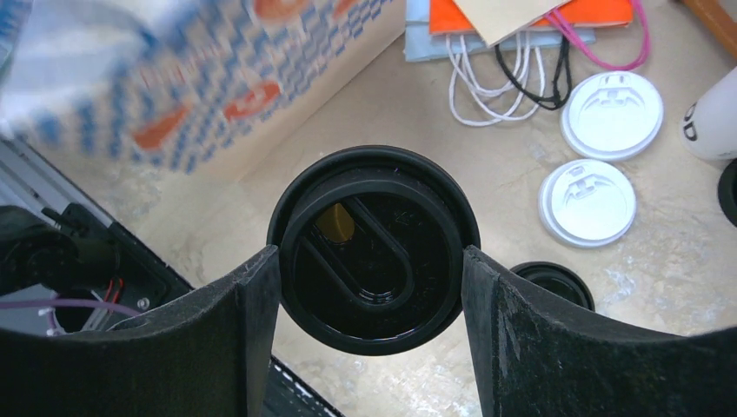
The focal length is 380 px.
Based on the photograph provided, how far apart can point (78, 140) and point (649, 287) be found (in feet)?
1.60

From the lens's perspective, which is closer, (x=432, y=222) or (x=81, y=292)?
(x=432, y=222)

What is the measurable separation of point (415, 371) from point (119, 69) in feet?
1.20

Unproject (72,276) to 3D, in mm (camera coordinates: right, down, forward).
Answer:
(-334, 68, 411)

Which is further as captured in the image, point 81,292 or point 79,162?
point 79,162

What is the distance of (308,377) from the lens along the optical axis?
426 mm

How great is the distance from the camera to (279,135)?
426 millimetres

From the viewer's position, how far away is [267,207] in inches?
18.25

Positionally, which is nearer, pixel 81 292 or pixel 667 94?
pixel 667 94

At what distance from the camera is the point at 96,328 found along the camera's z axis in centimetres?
47.9

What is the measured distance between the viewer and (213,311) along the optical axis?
84 mm

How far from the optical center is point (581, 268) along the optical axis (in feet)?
1.26

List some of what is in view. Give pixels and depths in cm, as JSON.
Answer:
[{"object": "black-lidded coffee cup", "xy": [408, 295], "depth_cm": 16.0}]

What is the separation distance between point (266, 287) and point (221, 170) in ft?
1.01

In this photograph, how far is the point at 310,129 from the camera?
465 mm

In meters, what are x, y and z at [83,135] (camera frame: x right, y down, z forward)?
(-0.176, -0.048, 0.225)

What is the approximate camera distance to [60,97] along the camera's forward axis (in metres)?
0.20

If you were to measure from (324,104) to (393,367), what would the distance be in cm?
31.7
